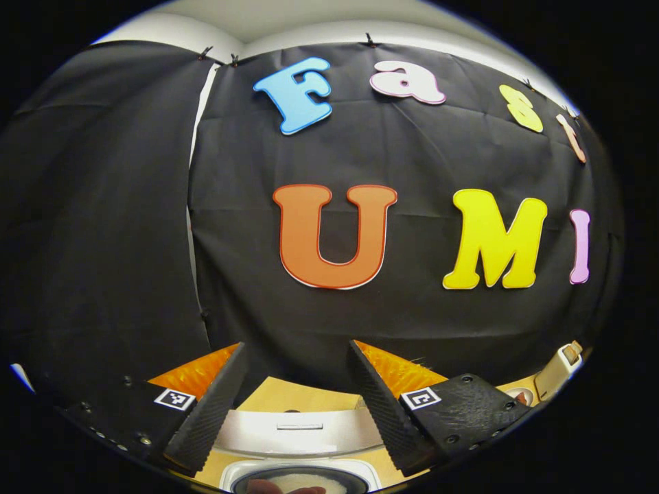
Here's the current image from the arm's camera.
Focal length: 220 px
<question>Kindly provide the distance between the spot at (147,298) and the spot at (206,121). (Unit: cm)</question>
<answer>It's about 65 centimeters.</answer>
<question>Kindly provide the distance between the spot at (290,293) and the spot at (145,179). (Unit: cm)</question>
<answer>It's about 53 centimeters.</answer>
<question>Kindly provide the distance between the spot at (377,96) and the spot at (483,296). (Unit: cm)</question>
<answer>It's about 67 centimeters.</answer>
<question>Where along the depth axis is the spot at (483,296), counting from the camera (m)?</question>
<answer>It's about 0.46 meters away.</answer>
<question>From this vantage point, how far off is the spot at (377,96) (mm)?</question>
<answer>Maybe 460 millimeters.</answer>
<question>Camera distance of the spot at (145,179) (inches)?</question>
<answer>It's 15 inches away.</answer>
